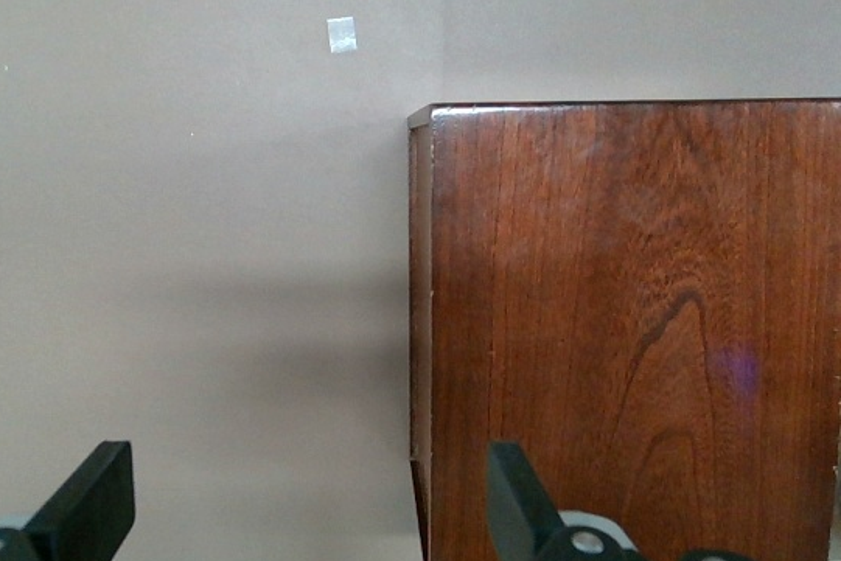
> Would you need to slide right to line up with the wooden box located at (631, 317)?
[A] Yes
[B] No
A
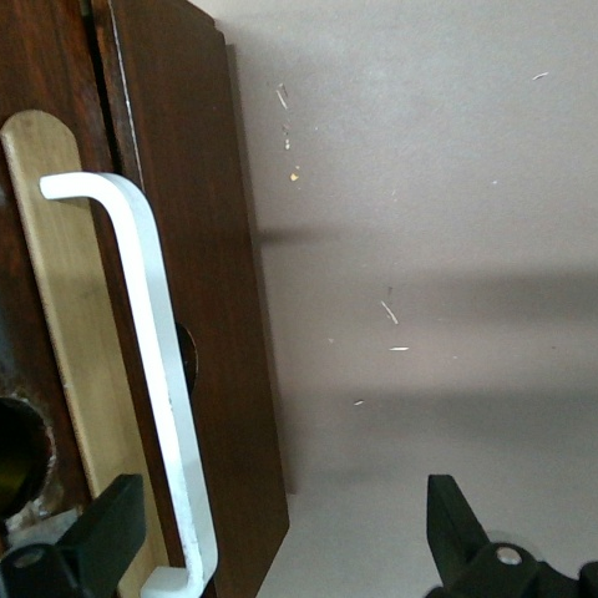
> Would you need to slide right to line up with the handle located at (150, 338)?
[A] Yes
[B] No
B
